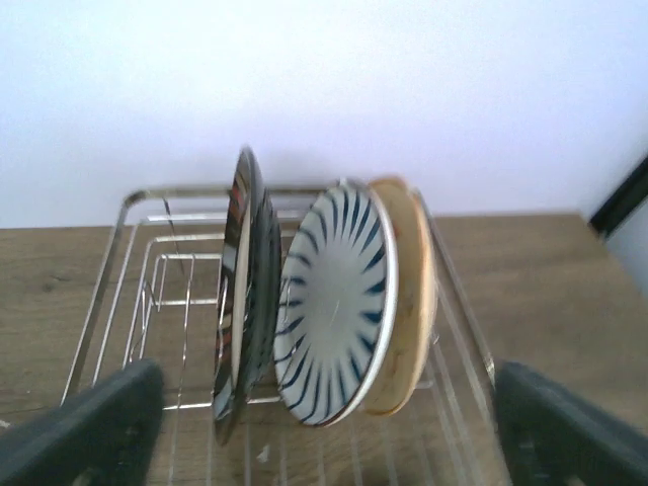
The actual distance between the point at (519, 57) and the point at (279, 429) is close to 43.9 centimeters.
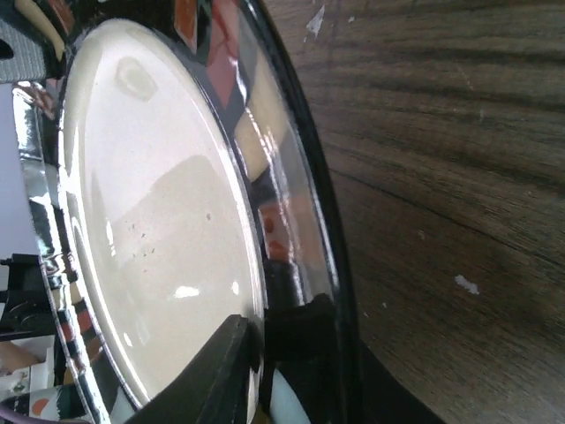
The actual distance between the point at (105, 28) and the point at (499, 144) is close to 14.5 centimeters.
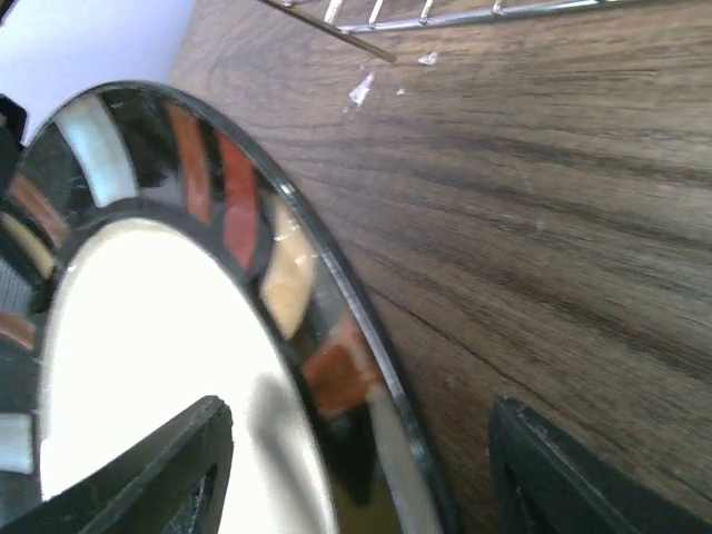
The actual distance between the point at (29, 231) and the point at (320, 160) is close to 12.6 centimeters.
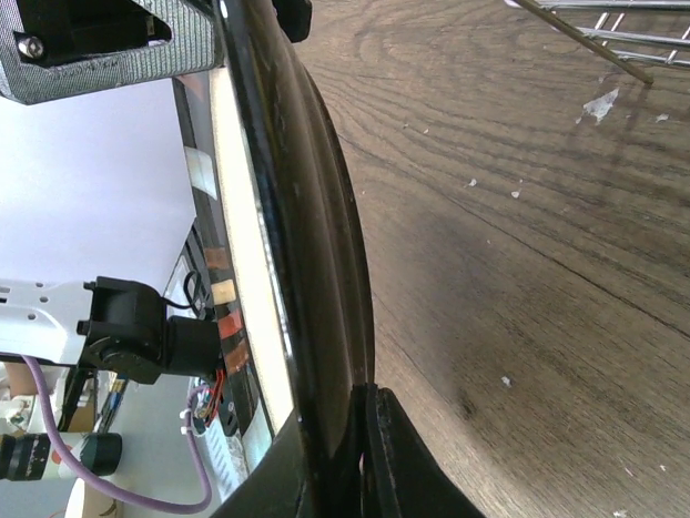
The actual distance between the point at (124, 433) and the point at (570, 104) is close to 83.9 centimeters.
